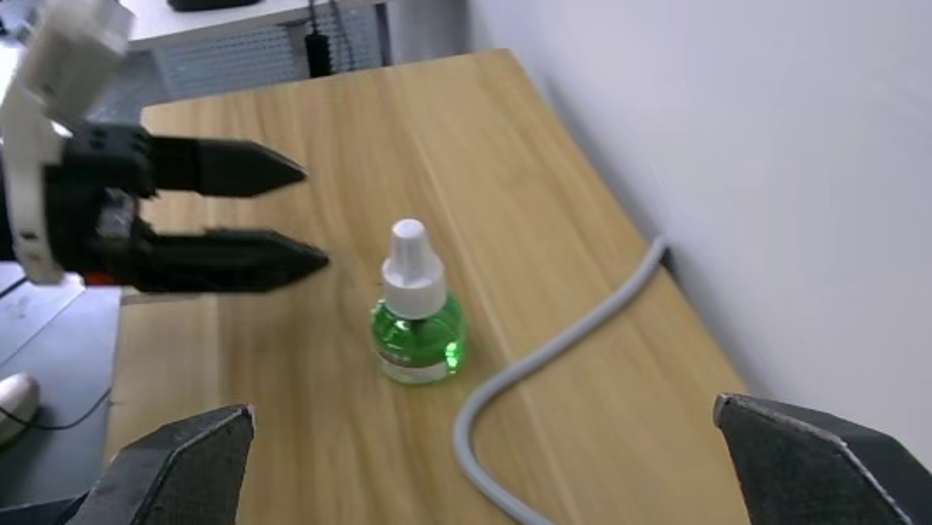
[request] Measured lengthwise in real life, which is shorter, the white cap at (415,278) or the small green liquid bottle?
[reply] the white cap
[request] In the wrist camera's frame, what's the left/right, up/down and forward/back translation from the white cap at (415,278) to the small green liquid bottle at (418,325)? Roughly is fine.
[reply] 0.00 m right; 0.02 m down; 0.01 m forward
